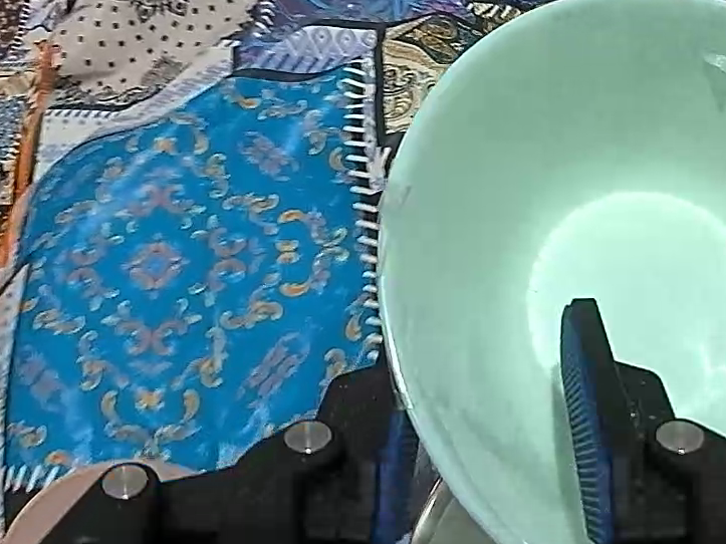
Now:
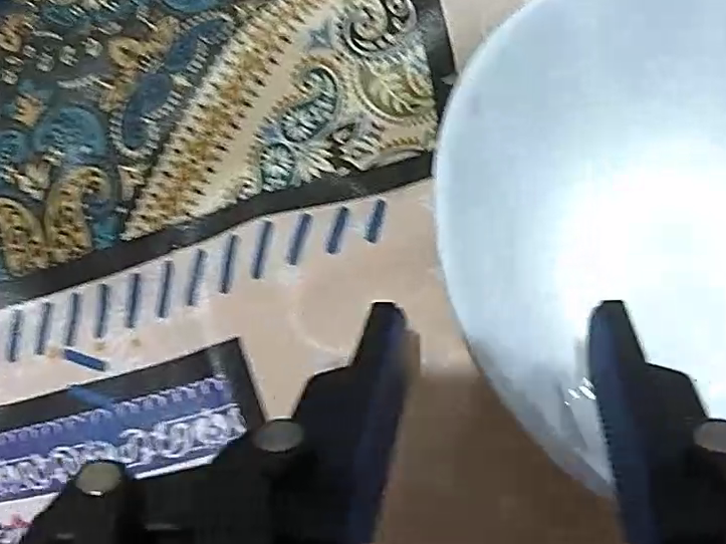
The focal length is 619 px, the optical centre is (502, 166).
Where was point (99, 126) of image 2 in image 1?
hidden
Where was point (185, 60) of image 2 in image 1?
hidden
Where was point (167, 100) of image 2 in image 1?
hidden
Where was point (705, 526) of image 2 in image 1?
on the gripper
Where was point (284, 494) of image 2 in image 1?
on the gripper
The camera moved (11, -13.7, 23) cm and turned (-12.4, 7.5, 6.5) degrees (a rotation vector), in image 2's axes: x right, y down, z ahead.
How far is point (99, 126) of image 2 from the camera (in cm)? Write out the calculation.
In image 1: hidden, so can't triangulate
Depth by eye ≈ 14.1 cm
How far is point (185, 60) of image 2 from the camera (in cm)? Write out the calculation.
In image 1: hidden, so can't triangulate
Depth by eye ≈ 15.0 cm
